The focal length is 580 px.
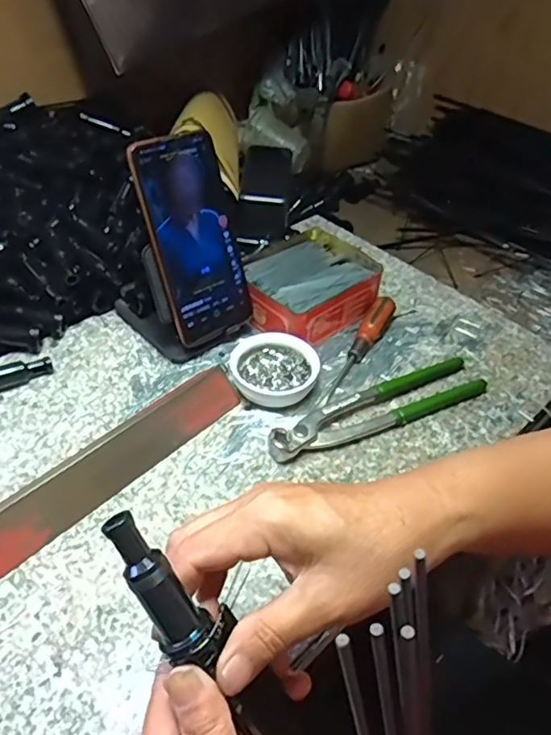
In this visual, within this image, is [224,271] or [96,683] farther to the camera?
[224,271]

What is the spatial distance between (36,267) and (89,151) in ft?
0.586

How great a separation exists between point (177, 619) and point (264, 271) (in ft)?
1.222

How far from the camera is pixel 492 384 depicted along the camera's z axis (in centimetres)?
52.4

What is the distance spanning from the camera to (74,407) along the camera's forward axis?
47.6cm

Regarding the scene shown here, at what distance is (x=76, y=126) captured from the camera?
2.116 ft

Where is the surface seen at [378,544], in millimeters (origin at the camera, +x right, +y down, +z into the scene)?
(44, 75, 246)

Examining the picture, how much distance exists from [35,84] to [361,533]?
65.2 cm

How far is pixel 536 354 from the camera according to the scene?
556mm

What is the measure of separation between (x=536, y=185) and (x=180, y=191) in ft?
1.688

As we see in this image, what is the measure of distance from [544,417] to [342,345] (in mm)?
186

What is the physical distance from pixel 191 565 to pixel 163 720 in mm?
64

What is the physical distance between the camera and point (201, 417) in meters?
0.470

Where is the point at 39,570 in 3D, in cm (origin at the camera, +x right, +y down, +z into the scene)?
(-15.1, 13.0, 37.1)

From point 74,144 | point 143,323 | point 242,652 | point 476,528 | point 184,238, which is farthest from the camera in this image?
point 74,144

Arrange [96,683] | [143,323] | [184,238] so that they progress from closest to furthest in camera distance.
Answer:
[96,683], [184,238], [143,323]

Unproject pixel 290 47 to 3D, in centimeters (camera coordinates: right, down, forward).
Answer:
(2.0, -43.0, 77.8)

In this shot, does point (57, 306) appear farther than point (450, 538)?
Yes

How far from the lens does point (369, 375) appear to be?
1.709ft

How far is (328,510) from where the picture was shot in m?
0.251

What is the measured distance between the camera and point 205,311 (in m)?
0.509

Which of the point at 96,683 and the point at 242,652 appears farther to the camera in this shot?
the point at 96,683

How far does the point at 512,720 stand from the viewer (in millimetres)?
456
